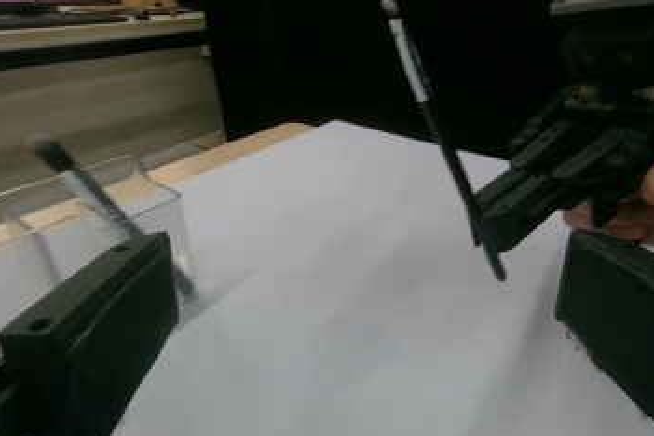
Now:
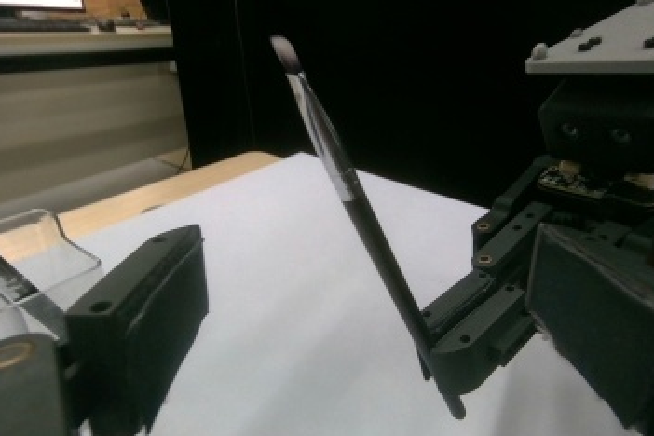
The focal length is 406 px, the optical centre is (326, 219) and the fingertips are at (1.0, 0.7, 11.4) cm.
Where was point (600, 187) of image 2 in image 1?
[612, 101]
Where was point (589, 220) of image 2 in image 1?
[601, 129]
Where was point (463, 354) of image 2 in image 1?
[502, 220]
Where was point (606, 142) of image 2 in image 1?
[615, 64]
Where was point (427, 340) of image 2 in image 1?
[477, 212]
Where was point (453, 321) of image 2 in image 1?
[495, 199]
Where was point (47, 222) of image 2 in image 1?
[134, 165]
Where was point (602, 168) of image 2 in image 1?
[614, 88]
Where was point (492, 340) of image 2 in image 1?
[524, 210]
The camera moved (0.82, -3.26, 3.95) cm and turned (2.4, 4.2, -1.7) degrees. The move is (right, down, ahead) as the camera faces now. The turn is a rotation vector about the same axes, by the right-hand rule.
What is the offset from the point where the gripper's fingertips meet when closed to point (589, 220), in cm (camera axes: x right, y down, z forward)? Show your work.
Match in image 1: (601, 129)
Lens distortion: small
Corrected for the turn = (601, 129) rotated by (-2.4, -4.2, 1.7) degrees = (560, 158)
Disparity in y = 158 - 220 = -62 px
Pixels from centre = 158 - 219 = -61 px
Depth = (focal length * move down - pixels from centre * move ahead) / disparity = (406 * (-3.26) - (-61) * 3.95) / (-62) = (-1323.56 - (-240.95)) / (-62) = -1082.61 / (-62) = 17.5 cm
Right of the camera = (x - centre x) * depth / focal length = (589 - 326) * 17.5 / 406 = 11.3 cm
Down from the camera = (y - centre y) * depth / focal length = (220 - 219) * 17.5 / 406 = 0.0 cm
From the fingertips = (right, down, depth) - fingertips = (11.3, 0.0, 17.5) - (1.0, 0.7, 11.4) = (10.3, -0.7, 6.1) cm
If I closed now, would that point be between the fingertips? no
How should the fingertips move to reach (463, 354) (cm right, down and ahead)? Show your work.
Match in image 1: (502, 220)
Lens distortion: small
Corrected for the turn = (502, 220) rotated by (-2.4, -4.2, 1.7) degrees = (468, 241)
Disparity in y = 241 - 354 = -113 px
Pixels from centre = 241 - 219 = 22 px
Depth = (focal length * move down - pixels from centre * move ahead) / disparity = (406 * (-3.26) - 22 * 3.95) / (-113) = (-1323.56 - 86.9) / (-113) = -1410.46 / (-113) = 12.5 cm
Right of the camera = (x - centre x) * depth / focal length = (463 - 326) * 12.5 / 406 = 4.2 cm
Down from the camera = (y - centre y) * depth / focal length = (354 - 219) * 12.5 / 406 = 4.2 cm
From the fingertips = (right, down, depth) - fingertips = (4.2, 4.2, 12.5) - (1.0, 0.7, 11.4) = (3.2, 3.5, 1.1) cm
If I closed now, would that point be between the fingertips? no
